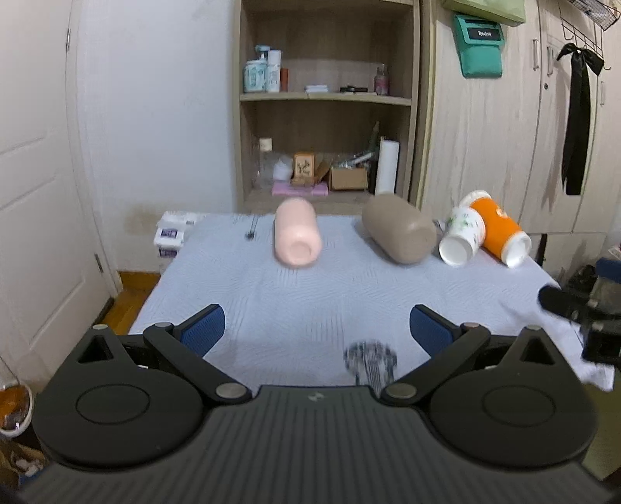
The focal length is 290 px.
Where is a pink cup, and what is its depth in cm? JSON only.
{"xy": [298, 245], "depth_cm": 35.9}
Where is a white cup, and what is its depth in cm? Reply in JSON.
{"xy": [464, 235], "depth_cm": 37.2}
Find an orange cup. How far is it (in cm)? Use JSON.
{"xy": [507, 242], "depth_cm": 37.6}
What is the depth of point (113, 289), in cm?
129.3
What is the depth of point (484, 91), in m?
0.607
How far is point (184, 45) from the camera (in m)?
0.861
